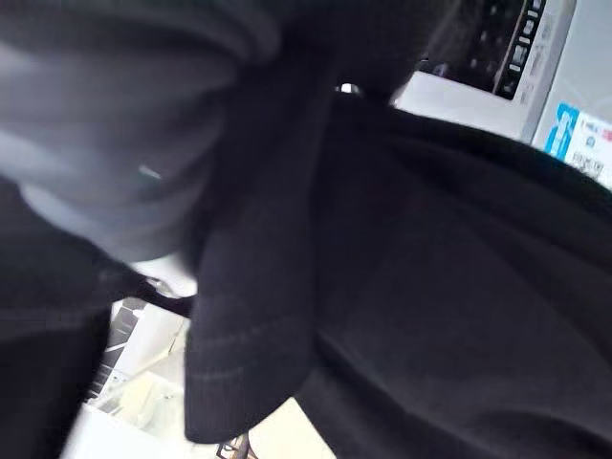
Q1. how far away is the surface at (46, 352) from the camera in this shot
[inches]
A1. 3.7 inches.

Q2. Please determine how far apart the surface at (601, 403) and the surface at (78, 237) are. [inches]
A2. 4.8 inches.

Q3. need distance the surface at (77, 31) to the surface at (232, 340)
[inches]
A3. 2.1 inches.

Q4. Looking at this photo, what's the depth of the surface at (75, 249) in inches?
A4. 2.7 inches.

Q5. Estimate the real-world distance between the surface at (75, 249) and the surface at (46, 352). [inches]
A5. 1.9 inches.

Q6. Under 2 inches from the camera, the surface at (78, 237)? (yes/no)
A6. No.

